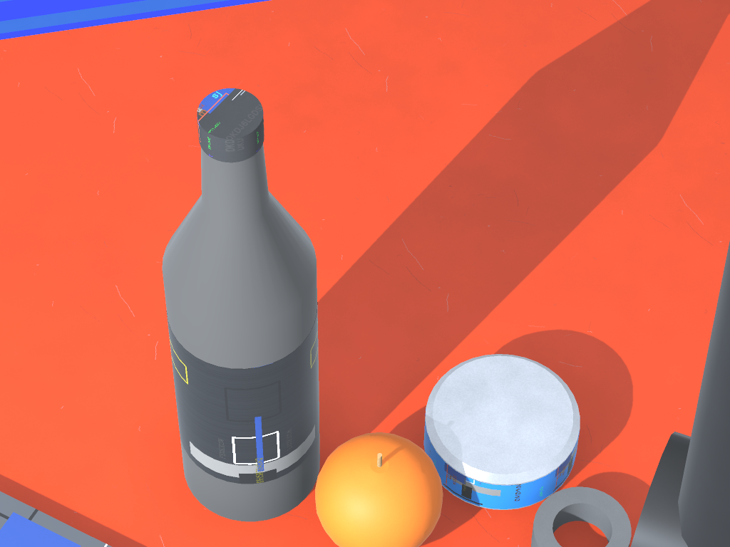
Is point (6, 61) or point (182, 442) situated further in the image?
point (6, 61)

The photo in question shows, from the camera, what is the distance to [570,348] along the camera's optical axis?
1350mm

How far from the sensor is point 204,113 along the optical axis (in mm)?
1060

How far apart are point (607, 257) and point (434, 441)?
0.610 ft

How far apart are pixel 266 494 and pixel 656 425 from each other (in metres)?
0.228

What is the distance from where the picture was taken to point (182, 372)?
3.904ft

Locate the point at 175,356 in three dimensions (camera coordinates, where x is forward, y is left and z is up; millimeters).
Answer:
(1187, 96, -42)

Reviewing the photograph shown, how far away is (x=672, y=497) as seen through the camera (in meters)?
1.087

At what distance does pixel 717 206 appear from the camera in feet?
4.631

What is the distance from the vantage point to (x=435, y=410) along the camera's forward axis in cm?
128.2

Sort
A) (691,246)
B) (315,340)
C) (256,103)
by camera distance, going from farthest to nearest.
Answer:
(691,246) > (315,340) > (256,103)

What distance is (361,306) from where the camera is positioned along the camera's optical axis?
4.483ft

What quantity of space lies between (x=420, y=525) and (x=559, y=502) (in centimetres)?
8.5

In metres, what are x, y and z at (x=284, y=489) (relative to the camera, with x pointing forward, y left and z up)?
(1.264, 0.043, -0.117)

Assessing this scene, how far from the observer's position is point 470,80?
147.0 cm

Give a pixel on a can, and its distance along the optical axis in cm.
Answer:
(502,431), 127.5 cm

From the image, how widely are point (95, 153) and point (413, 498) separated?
34.0 centimetres
